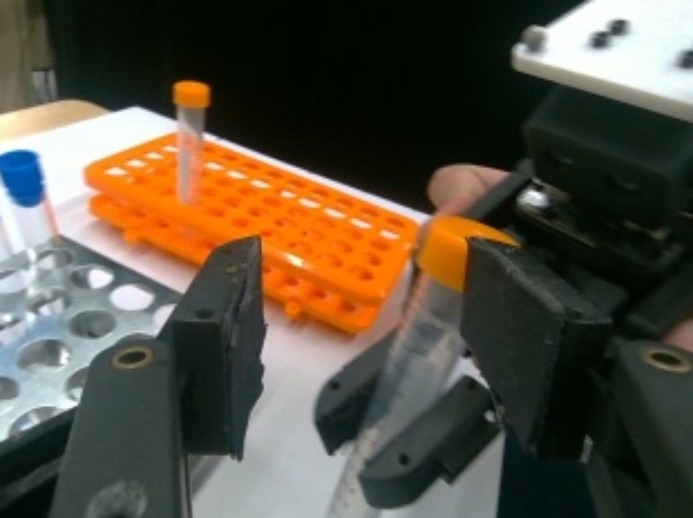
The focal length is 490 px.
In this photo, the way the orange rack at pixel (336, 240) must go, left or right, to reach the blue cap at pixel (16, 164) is left.
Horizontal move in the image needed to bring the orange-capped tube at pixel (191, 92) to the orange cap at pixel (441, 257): right.
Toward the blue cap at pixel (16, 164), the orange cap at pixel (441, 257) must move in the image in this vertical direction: up.
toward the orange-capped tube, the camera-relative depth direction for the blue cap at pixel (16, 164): farther
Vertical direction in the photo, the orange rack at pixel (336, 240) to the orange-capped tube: up.
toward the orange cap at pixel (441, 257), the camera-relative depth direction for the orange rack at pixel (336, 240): closer
